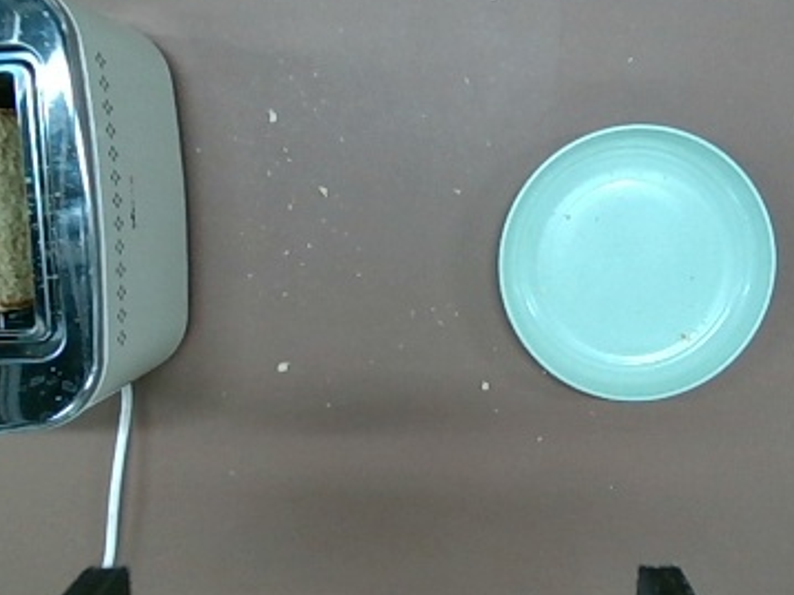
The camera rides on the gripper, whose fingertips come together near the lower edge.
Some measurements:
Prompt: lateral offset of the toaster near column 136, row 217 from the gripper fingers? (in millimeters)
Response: 174 millimeters to the left

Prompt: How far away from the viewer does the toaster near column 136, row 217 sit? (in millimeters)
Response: approximately 517 millimeters

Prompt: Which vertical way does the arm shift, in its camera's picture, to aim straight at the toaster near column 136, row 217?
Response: up

